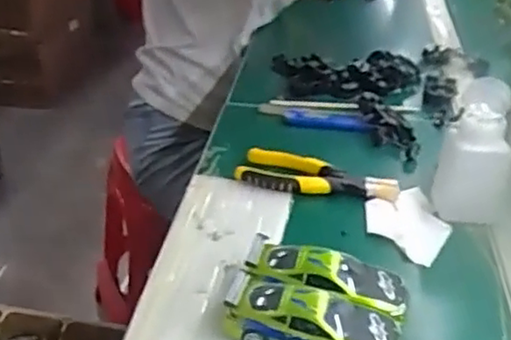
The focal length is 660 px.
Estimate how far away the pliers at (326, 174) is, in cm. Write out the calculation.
Edges: (237, 166), (398, 195)
True size parallel to the image plane: about 17.6 cm
Size in the image = sqrt((398 - 237)^2 + (195 - 166)^2) = 164 px
Distance = focal length * true size / size in the image = 660 * 17.6 / 164 = 70.8 cm
